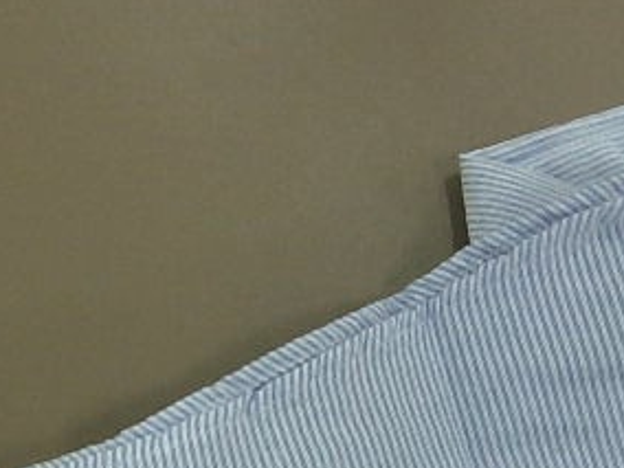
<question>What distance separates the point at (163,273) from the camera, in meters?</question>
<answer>approx. 0.288m</answer>
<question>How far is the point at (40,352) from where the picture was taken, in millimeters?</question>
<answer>approx. 267mm</answer>
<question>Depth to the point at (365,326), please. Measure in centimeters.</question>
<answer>approx. 28.6cm</answer>
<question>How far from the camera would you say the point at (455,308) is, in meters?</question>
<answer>approx. 0.296m</answer>
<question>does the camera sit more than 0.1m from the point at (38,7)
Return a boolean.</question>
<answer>true</answer>
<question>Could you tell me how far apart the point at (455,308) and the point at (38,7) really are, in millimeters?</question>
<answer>approx. 156mm</answer>
